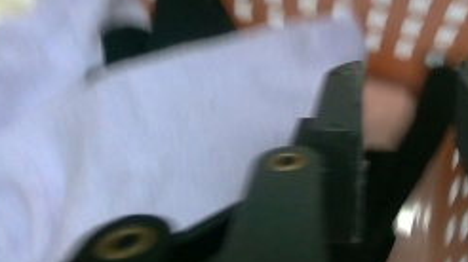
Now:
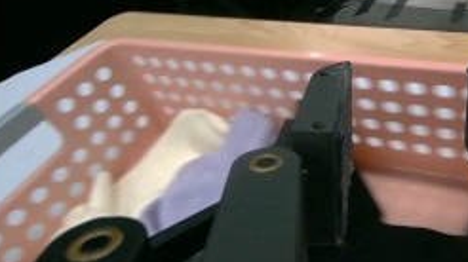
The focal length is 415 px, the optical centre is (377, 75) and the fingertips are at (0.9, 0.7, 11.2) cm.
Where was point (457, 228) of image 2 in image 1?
[381, 133]
